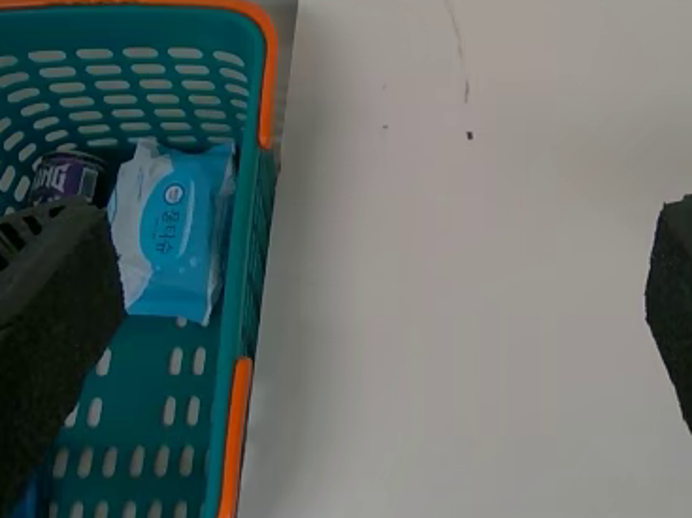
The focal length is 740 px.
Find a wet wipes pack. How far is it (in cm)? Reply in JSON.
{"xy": [168, 206], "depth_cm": 58.2}
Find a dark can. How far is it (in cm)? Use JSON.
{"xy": [65, 174], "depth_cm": 58.5}
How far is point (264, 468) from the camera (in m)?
0.407
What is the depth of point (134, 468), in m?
0.531
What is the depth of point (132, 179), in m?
0.594
